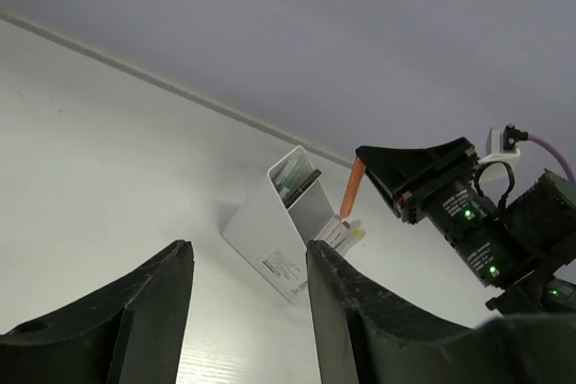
**Question:** Where along the depth axis is the box near (272,225), counting from the camera?
**Answer:** I'd estimate 513 mm.

**Question:** so is the box near (272,225) left of the tool tip or what
Return a boolean.
**Answer:** False

